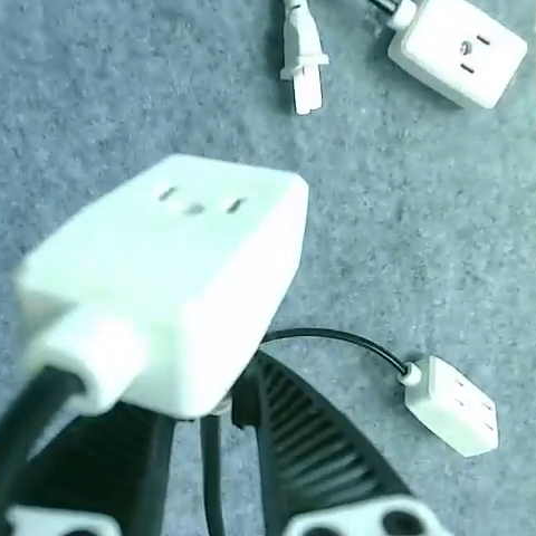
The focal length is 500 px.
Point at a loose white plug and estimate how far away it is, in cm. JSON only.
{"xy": [302, 61], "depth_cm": 20.0}
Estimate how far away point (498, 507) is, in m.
0.300
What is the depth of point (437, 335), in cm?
26.4
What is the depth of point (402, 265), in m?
0.251
